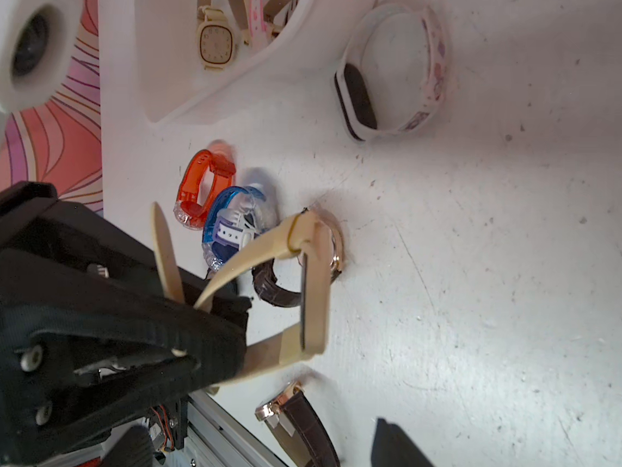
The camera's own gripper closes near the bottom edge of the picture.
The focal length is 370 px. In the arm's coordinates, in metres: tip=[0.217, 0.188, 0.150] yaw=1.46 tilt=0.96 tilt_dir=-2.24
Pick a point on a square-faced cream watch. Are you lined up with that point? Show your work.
Square-faced cream watch: pixel (216, 44)
Where the gripper would land if lowered straight down: (489, 340)
Offset right in the image ≈ -0.214 m
Offset up in the image ≈ 0.208 m
Image right, in the arm's axes = (cos(yaw), sin(yaw)) = (cos(1.46), sin(1.46)) = (0.111, 0.994)
Image up, in the arm's axes = (-sin(yaw), cos(yaw)) = (-0.994, 0.111)
Move = offset right × image right + offset up × image up = -0.214 × (0.111, 0.994) + 0.208 × (-0.994, 0.111) = (-0.231, -0.190) m
New position = tip + move = (0.217, 0.188) + (-0.231, -0.190) = (-0.014, -0.002) m
Distance to move = √((-0.231)² + (-0.190)²) = 0.299 m
Lined up (within 0.02 m)? 0.299 ≥ 0.02, so no
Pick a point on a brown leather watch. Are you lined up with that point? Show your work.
Brown leather watch: pixel (289, 414)
Where the gripper would land if lowered straight down: (489, 340)
Offset right in the image ≈ -0.118 m
Offset up in the image ≈ -0.069 m
Image right, in the arm's axes = (cos(yaw), sin(yaw)) = (cos(1.46), sin(1.46)) = (0.111, 0.994)
Image up, in the arm's axes = (-sin(yaw), cos(yaw)) = (-0.994, 0.111)
Move = offset right × image right + offset up × image up = -0.118 × (0.111, 0.994) + (-0.069) × (-0.994, 0.111) = (0.055, -0.125) m
New position = tip + move = (0.217, 0.188) + (0.055, -0.125) = (0.272, 0.063) m
Distance to move = √(0.055² + (-0.125)²) = 0.137 m
Lined up (within 0.02 m)? 0.137 ≥ 0.02, so no
